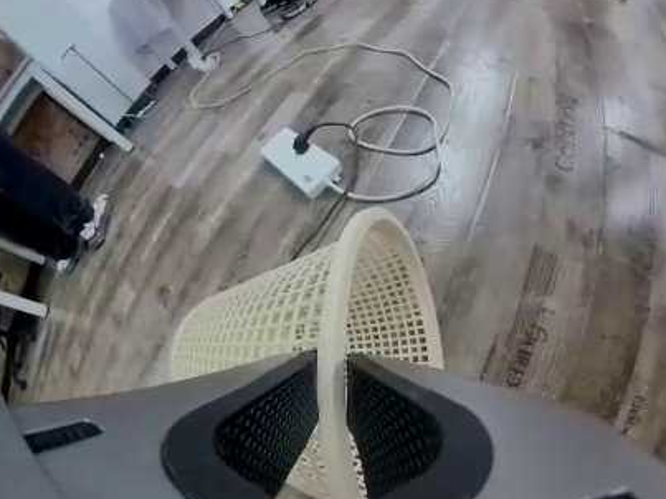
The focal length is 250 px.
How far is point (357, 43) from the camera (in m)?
0.701
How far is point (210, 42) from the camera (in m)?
1.541
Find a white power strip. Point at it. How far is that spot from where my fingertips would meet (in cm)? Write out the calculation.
Where the fingertips would meet: at (318, 347), depth ≈ 10.7 cm
White power strip: at (303, 159), depth ≈ 50.8 cm
Forward = object depth - fingertip depth = 50.8 - 10.7 = 40.1 cm
Right of the fingertips ≈ -5.7 cm
Down from the fingertips ≈ -20.3 cm
Straight-line distance = sqrt(forward^2 + right^2 + down^2) = sqrt(40.1^2 + (-5.7)^2 + (-20.3)^2) = 45.3 cm
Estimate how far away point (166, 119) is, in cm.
108.7
